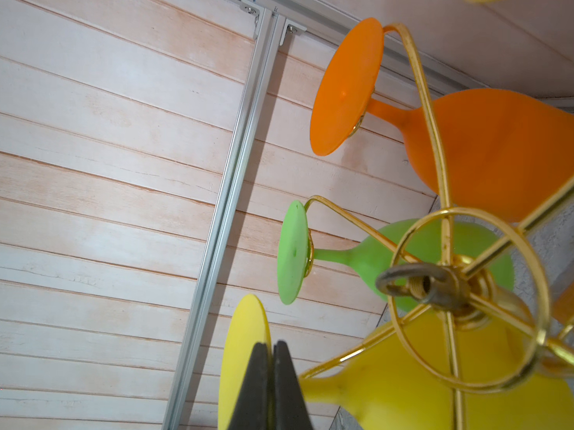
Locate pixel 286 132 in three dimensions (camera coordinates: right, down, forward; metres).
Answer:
(-0.003, -0.126, 0.424)

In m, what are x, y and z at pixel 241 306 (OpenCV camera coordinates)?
(-0.023, 0.043, 0.130)

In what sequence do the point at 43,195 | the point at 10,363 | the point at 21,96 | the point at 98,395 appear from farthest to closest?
the point at 98,395
the point at 10,363
the point at 43,195
the point at 21,96

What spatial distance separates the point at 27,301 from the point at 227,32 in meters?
0.530

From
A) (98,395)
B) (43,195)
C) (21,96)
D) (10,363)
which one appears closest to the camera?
(21,96)

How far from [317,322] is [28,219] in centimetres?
54.2

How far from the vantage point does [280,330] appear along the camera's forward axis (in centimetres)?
55.4

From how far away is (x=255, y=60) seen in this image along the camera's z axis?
338 mm

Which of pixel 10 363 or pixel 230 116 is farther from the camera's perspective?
pixel 10 363

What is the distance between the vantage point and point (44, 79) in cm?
32.1

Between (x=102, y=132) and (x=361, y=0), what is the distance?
38.5cm

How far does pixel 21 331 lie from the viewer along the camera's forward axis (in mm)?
434

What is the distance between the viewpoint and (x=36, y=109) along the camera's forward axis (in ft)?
1.084

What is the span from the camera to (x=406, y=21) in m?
0.328

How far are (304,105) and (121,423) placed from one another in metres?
0.707

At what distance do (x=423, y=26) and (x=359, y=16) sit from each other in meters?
0.081

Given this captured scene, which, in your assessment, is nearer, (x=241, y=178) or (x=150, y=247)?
(x=241, y=178)

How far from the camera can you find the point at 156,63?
1.133ft

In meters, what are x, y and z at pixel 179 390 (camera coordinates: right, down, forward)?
(-0.206, 0.314, 0.491)

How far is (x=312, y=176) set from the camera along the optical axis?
1.509ft

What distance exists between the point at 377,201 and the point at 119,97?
0.451 meters

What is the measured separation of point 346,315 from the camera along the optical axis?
0.574 meters

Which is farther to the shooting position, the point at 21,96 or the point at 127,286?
the point at 127,286
